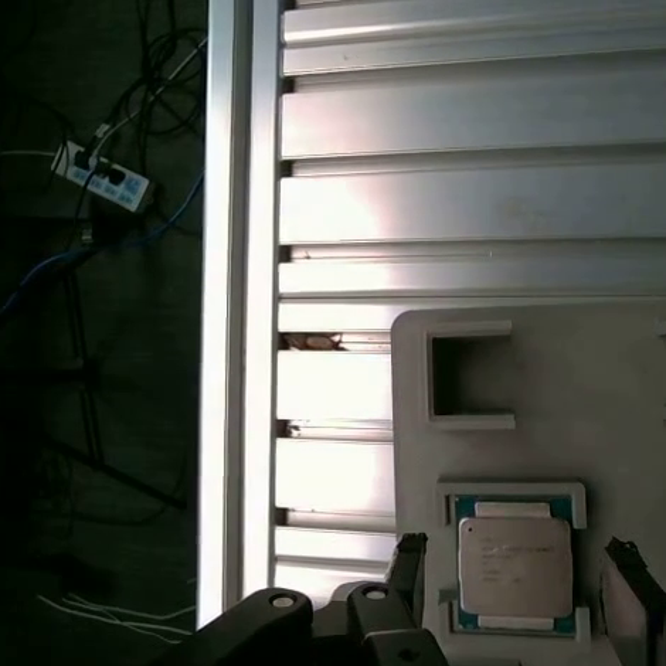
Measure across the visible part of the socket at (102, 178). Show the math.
Actual span ≈ 6.9 cm
Opposite edges: (95, 194), (110, 164)
Apparent span = sqrt((110 - 95)^2 + (194 - 164)^2) = 34 px
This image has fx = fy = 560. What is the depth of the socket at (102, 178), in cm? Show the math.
Distance from the camera = focal length * actual span / apparent span = 560 * 6.9 / 34 = 113.6 cm
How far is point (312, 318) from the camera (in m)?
0.249
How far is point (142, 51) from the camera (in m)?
1.144
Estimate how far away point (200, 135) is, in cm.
111.4
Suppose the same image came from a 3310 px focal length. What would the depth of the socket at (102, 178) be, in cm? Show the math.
Distance from the camera = focal length * actual span / apparent span = 3310 * 6.9 / 34 = 671.7 cm
